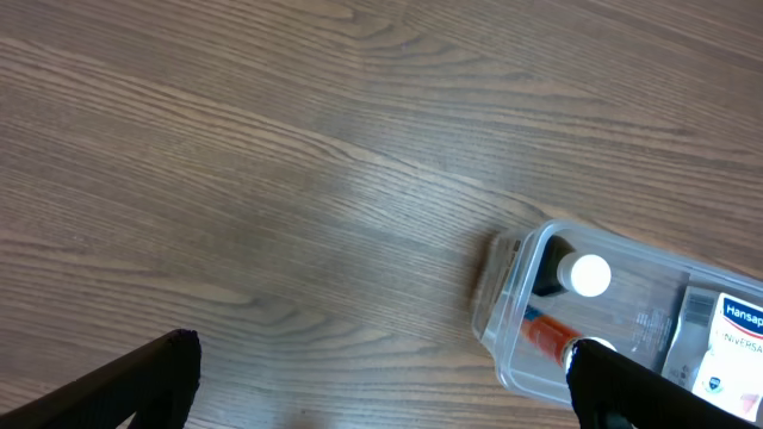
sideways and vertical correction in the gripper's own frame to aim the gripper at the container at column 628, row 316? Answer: Right: 251 mm, then down: 194 mm
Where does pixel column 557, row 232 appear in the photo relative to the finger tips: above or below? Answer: Above
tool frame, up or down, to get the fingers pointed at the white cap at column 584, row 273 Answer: Down
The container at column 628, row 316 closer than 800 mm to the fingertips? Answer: Yes
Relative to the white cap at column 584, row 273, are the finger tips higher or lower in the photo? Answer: Lower
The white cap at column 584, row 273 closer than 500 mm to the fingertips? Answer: Yes
